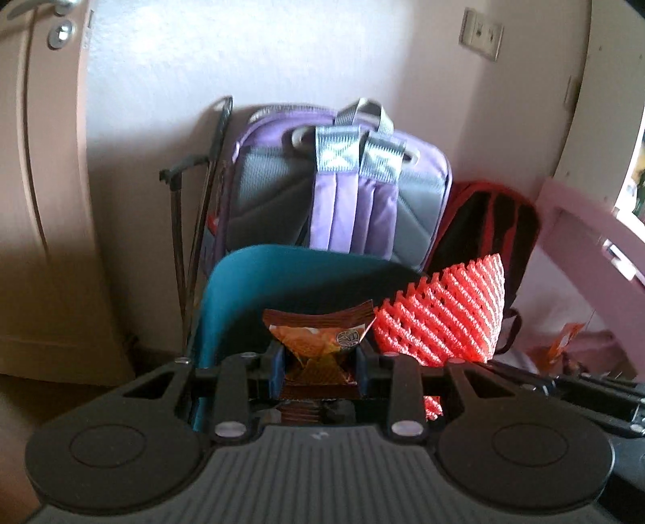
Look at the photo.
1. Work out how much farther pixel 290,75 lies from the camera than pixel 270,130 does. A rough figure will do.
13 centimetres
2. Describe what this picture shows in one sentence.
A black gripper is in front of a teal bin with a brown snack packet and a red textured item at it, with a purple backpack, a red and black bag and a door behind.
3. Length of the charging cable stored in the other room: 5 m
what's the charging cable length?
5 m
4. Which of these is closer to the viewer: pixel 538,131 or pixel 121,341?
pixel 538,131
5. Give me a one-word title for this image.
Luggage
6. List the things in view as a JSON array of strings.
["black gripper", "teal bin", "brown snack packet", "red textured item", "purple and grey backpack", "black telescopic handle", "red and black bag", "door", "wall switch plate", "pink plastic chair"]
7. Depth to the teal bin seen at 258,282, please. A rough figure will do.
31 centimetres
